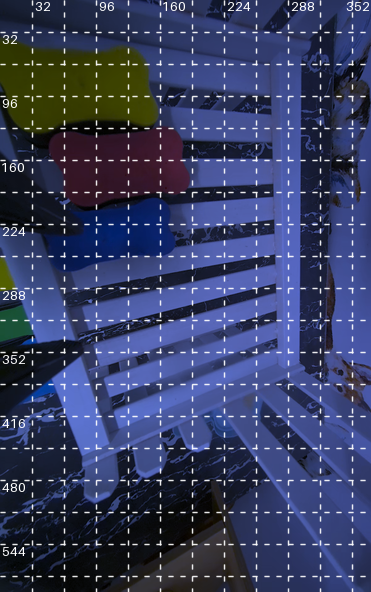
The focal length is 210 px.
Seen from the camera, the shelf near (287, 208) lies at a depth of 17.8 centimetres.
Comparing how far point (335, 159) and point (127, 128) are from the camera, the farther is point (335, 159).
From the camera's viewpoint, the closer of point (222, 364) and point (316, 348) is point (222, 364).
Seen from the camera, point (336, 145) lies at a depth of 37.5 centimetres.
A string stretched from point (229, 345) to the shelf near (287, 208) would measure 13.1 centimetres.
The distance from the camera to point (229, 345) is 19.6 centimetres.
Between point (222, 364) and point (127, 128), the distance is 20.5 centimetres.
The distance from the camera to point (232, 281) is 18.3 centimetres.
